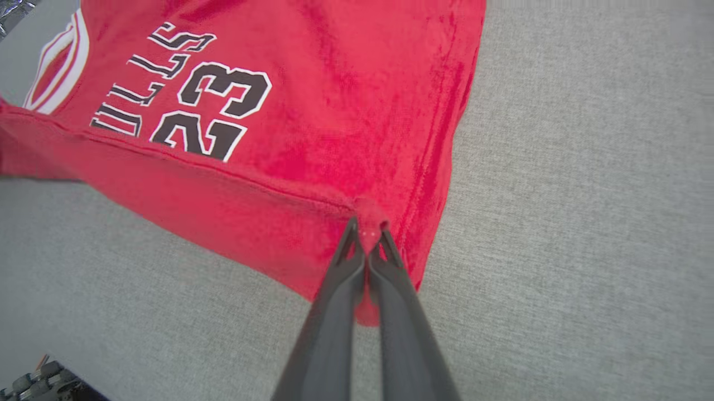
From the viewpoint of this photo, the spot at pixel (588, 162) is 6.0 in away.
The estimated distance from the spot at pixel (290, 159) to the spot at pixel (574, 190) is 6.5 in.
The nearer to the camera, of the spot at pixel (143, 378) and the spot at pixel (574, 190), is the spot at pixel (574, 190).
